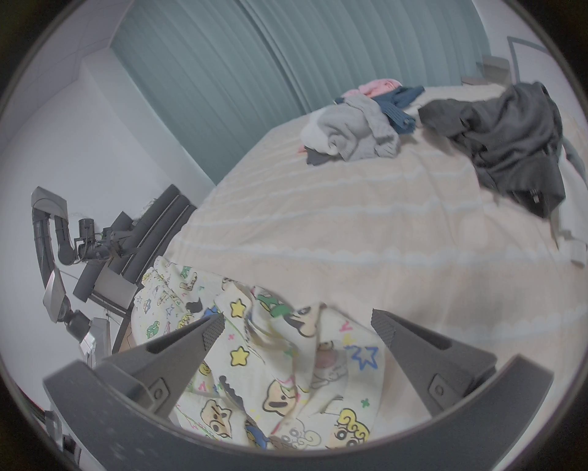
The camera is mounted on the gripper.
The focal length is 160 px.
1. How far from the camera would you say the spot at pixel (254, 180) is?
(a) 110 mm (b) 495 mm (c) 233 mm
(b)
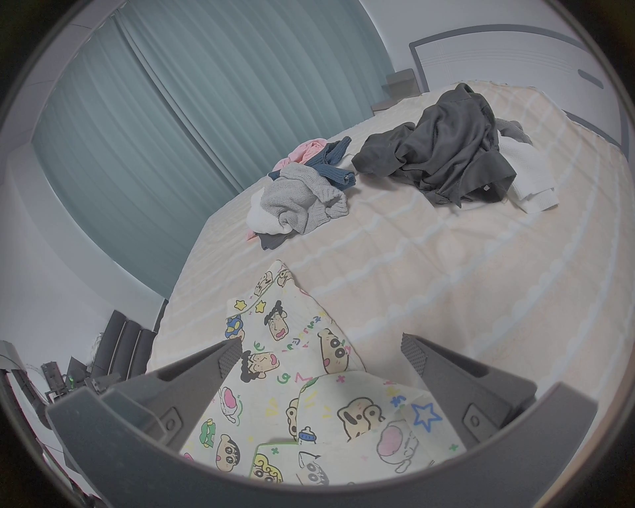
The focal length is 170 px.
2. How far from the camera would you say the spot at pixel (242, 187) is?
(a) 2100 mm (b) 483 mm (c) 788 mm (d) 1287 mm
(d)
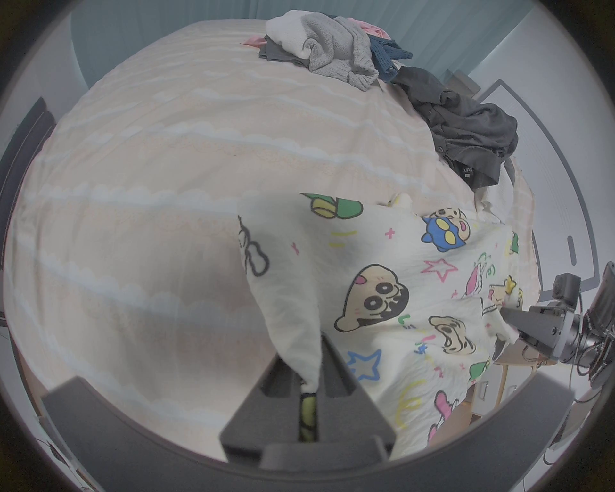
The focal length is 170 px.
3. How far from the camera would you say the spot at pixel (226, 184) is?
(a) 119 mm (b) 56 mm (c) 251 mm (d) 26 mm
(a)
